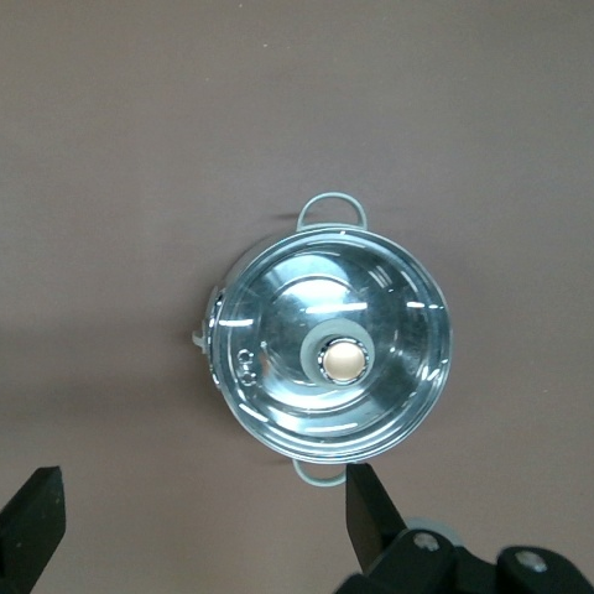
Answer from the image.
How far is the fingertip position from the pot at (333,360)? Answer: About 0.288 m from the pot at (333,360).
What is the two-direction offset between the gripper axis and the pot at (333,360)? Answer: Move 0.101 m to the right and 0.028 m down.
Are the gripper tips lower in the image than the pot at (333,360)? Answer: Yes.
